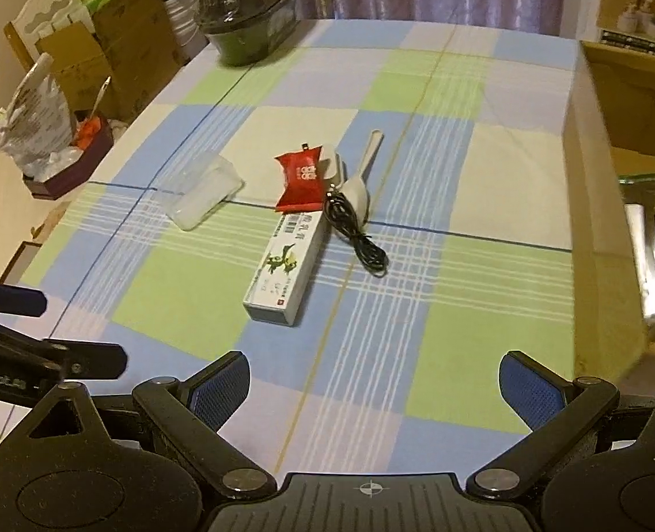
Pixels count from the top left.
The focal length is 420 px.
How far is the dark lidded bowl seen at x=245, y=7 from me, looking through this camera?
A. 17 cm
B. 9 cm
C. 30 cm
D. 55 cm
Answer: D
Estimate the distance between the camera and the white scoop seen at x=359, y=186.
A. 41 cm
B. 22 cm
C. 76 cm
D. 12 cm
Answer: A
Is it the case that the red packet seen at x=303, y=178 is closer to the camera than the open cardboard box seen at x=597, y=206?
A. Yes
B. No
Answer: B
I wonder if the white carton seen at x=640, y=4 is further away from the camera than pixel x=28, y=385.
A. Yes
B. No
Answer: A
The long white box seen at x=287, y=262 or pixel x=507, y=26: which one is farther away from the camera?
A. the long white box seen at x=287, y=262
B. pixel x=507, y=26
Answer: B
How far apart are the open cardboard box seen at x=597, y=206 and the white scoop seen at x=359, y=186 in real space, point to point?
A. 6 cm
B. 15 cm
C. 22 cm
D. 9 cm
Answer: C
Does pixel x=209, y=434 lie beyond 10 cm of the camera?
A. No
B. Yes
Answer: A
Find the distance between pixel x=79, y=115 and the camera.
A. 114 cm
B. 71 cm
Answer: A
